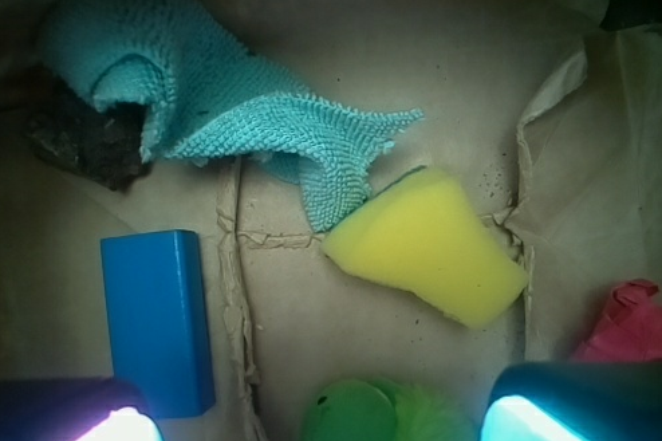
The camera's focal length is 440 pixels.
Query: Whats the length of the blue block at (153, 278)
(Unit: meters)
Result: Looks like 0.066 meters.
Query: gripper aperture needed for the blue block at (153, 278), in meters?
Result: Something like 0.035 meters.
